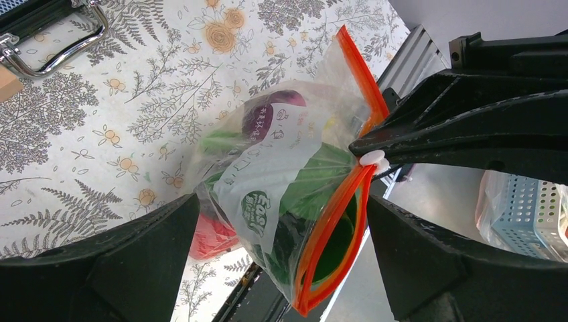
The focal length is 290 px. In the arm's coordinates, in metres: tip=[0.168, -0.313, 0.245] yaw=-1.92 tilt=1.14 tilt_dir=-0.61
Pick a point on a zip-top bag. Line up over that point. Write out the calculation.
Zip-top bag: at (268, 161)
Going straight down, the gripper lands at: (270, 201)
Error right in the picture ≈ 0.006 m
Error up in the picture ≈ 0.027 m
Picture right, in the arm's axes = (cos(yaw), sin(yaw)) = (cos(-1.92), sin(-1.92)) = (-0.342, -0.940)
Picture up, in the arm's axes = (-sin(yaw), cos(yaw)) = (0.940, -0.342)
Move = error right × picture right + error up × picture up = 0.006 × (-0.342, -0.940) + 0.027 × (0.940, -0.342) = (0.023, -0.015) m
Goal = tip + move = (0.168, -0.313) + (0.023, -0.015) = (0.191, -0.328) m
Length of the move = √(0.023² + (-0.015)²) = 0.027 m
Lined up before moving (within 0.02 m)? 0.027 ≥ 0.02, so no
